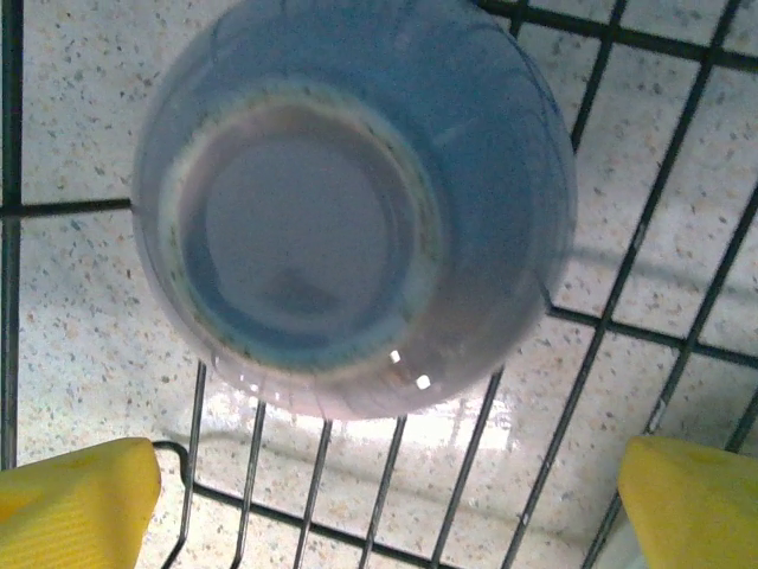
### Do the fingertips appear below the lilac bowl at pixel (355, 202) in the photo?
yes

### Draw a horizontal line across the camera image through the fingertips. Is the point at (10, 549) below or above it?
below

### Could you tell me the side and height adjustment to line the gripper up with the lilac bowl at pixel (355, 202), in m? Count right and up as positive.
-0.006, +0.048

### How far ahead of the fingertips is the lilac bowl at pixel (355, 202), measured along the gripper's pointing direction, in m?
0.019

